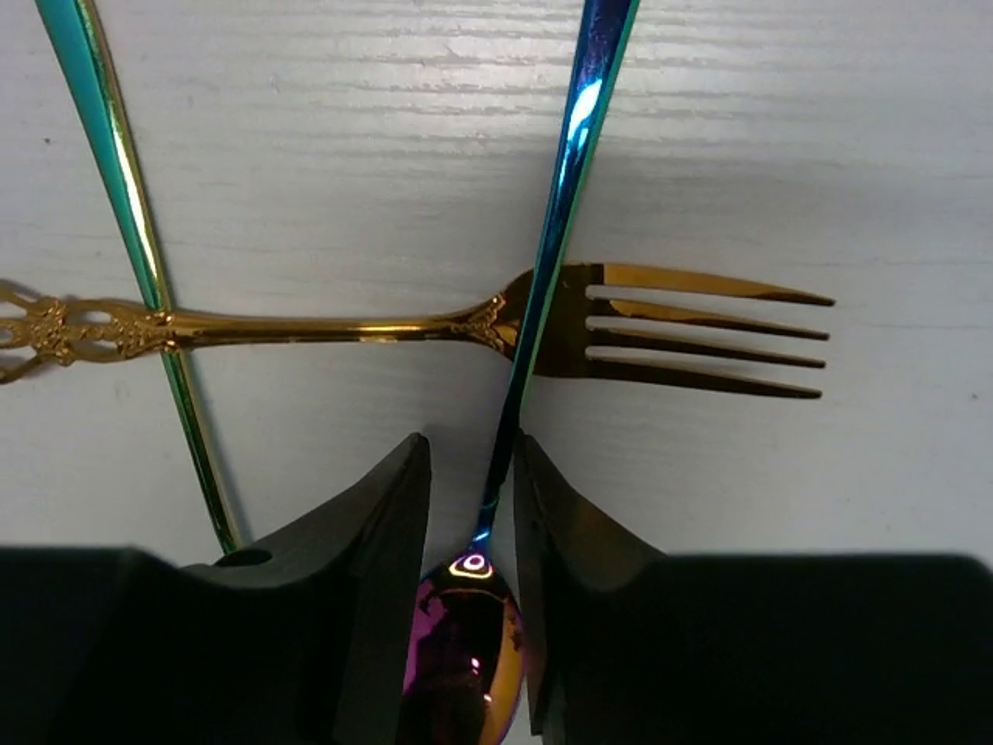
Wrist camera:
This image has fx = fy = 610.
Side of the gold fork with respect to the end effector: left or right?
A. left
B. right
A
Work out how far left or right the handle at column 591, row 97 is from the claw.
A. left: 1.0 in
B. right: 1.0 in
B
How much further along its pointing direction must the tool tip go to reach the level of the handle at column 591, row 97?
A. 2.8 in
B. 0.9 in
C. 1.6 in
C
Still short of the gold fork after the jaws advance 1.7 in straight ahead?
A. No
B. Yes
A
How far off are the gripper fingertips from the spoon at column 463, row 679?
A. 2.3 in
B. 4.7 in
C. 3.3 in
A
